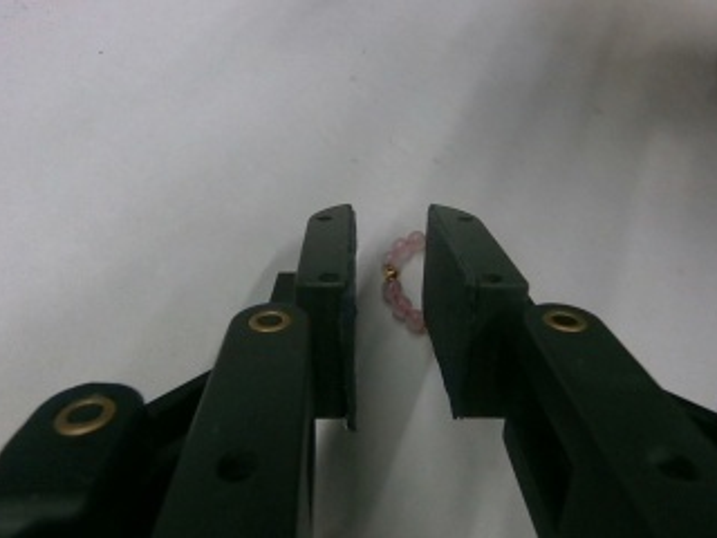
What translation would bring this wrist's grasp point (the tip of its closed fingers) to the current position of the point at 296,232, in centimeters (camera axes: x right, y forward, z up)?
(-1.9, 1.1, 0.4)

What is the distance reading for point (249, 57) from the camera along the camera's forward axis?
0.469 feet

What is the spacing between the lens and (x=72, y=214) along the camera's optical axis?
11.2 centimetres

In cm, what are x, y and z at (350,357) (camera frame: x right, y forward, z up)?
(-0.1, 8.5, -1.5)

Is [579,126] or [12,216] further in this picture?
[579,126]

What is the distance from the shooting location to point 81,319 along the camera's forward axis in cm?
10.1

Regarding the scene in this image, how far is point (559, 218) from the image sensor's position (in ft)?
0.430

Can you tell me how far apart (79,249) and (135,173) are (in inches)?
0.92

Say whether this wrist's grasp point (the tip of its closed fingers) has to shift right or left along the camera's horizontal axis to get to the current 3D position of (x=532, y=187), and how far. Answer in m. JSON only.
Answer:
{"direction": "right", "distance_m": 0.044}

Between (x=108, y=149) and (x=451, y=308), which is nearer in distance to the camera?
(x=451, y=308)

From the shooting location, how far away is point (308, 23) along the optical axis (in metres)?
0.153

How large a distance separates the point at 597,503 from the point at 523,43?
153mm

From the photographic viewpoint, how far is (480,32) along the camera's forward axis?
16.3 cm

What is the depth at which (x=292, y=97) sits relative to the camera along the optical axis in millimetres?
138

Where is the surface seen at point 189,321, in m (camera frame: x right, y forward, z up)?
(-0.036, 0.105, -0.011)

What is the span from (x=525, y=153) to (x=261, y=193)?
7.6 cm

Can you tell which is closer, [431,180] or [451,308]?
[451,308]

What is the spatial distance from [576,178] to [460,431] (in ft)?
0.267

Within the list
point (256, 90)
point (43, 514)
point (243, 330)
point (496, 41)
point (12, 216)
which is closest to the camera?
point (43, 514)

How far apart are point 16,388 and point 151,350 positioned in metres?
0.025

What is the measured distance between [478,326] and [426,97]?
0.090 metres

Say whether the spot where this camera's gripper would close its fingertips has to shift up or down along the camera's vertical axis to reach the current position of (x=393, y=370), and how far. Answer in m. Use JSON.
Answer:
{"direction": "down", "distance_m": 0.027}

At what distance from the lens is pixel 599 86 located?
15.9cm

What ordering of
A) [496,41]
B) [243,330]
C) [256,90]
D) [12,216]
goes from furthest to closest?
1. [496,41]
2. [256,90]
3. [12,216]
4. [243,330]

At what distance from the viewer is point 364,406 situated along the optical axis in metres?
0.102

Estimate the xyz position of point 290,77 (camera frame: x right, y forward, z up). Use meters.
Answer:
(-0.020, 0.141, 0.056)

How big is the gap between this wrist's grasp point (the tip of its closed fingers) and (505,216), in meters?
0.042
